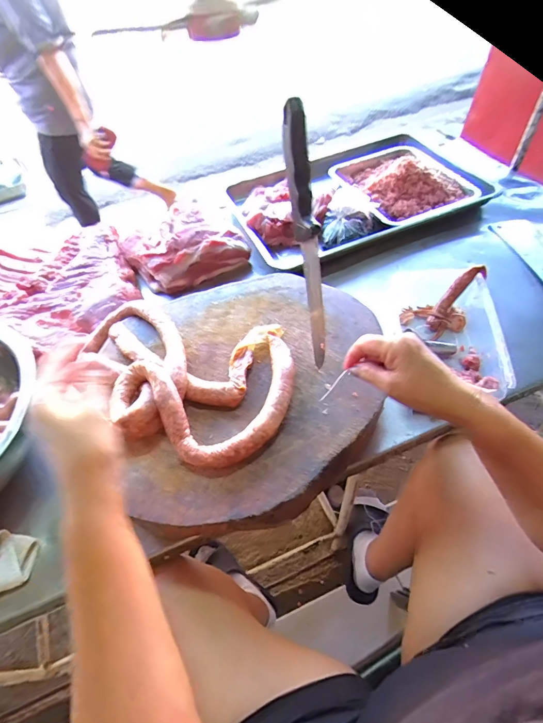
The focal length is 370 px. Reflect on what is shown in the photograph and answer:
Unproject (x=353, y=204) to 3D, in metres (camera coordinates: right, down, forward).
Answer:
(0.182, -0.348, 0.821)

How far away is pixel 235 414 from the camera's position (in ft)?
1.629

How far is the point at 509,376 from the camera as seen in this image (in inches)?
20.48

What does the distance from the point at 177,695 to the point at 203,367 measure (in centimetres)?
36.6

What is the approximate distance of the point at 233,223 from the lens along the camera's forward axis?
85.0cm

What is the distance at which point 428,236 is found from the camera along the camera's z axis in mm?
884

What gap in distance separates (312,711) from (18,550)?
408 millimetres

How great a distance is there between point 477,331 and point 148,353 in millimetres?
563

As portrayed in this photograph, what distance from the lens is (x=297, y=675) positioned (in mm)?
435

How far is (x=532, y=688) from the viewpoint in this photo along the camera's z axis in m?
0.231

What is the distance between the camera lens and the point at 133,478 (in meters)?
0.449

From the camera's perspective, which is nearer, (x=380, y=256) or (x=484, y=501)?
(x=484, y=501)

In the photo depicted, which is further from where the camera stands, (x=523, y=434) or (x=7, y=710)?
(x=7, y=710)

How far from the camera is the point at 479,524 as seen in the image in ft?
1.599

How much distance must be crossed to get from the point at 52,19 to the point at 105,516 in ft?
5.359

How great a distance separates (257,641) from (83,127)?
5.874 ft

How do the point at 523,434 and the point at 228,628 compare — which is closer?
the point at 523,434

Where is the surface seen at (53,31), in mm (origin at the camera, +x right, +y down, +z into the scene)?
(-716, -1086, 1214)

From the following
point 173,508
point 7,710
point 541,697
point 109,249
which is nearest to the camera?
point 541,697

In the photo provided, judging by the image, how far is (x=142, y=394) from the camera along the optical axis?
0.464 m

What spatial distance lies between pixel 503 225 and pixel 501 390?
19.44 inches

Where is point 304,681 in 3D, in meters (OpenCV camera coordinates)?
(0.039, 0.371, 0.428)

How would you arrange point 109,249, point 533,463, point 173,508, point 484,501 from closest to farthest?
point 533,463
point 173,508
point 484,501
point 109,249
